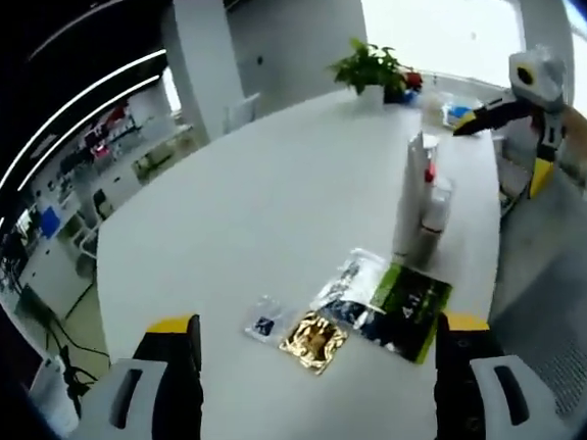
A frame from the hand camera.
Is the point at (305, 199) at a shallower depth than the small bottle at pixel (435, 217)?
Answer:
nope
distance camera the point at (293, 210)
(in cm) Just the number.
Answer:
42.7
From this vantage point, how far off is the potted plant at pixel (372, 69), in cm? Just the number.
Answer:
79.4
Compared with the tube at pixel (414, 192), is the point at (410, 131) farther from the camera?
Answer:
yep
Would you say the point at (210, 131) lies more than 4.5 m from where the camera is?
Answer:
nope
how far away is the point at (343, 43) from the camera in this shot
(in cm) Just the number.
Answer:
177.8
